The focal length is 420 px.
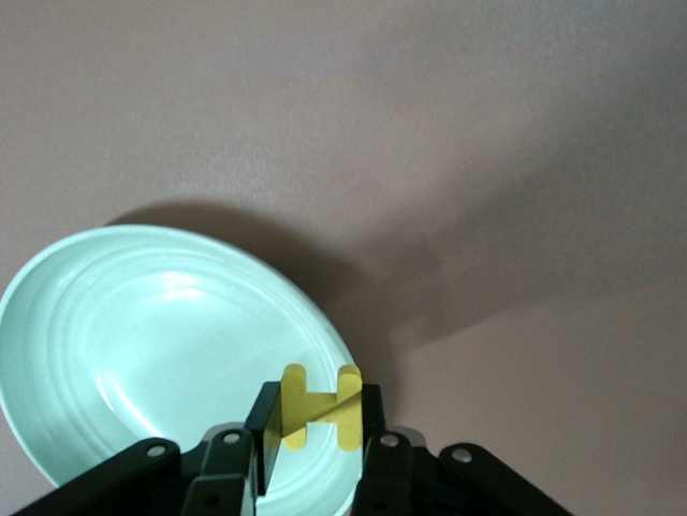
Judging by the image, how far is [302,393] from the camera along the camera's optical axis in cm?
15.2

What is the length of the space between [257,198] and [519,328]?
13.8 cm

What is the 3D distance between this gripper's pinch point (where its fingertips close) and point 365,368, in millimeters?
55

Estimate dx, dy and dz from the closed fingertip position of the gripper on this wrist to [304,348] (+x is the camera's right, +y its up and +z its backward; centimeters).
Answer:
(-1.1, 1.9, -4.5)

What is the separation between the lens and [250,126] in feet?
0.601

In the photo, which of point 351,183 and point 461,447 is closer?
point 461,447

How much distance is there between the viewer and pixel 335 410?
14.9 cm

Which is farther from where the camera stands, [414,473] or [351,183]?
[351,183]

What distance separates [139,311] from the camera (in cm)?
21.8

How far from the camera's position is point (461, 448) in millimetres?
111

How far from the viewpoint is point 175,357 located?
0.224 meters

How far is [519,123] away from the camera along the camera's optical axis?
0.169 metres

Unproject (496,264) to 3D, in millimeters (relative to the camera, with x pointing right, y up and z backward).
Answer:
(68, -1, -189)

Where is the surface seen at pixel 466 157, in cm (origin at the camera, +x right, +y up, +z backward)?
(5.1, 4.4, -17.6)

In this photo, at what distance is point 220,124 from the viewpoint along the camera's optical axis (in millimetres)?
184

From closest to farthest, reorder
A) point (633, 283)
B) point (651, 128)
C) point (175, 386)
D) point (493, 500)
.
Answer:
point (493, 500) < point (651, 128) < point (633, 283) < point (175, 386)

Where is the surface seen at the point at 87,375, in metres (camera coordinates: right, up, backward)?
(-0.149, -0.065, -0.237)

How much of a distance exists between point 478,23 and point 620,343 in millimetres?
156

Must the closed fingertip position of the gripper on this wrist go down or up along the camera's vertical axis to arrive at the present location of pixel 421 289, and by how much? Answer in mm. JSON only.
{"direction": "up", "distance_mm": 49}

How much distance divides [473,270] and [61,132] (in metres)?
0.204

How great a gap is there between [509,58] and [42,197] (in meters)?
0.227

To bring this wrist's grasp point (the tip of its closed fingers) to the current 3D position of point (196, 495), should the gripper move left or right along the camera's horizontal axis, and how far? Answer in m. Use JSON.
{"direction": "left", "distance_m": 0.021}

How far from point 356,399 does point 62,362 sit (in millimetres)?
184

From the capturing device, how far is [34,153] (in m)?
0.200

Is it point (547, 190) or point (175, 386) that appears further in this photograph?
point (175, 386)

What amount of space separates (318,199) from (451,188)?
5.9 centimetres

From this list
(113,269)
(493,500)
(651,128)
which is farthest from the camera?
(113,269)
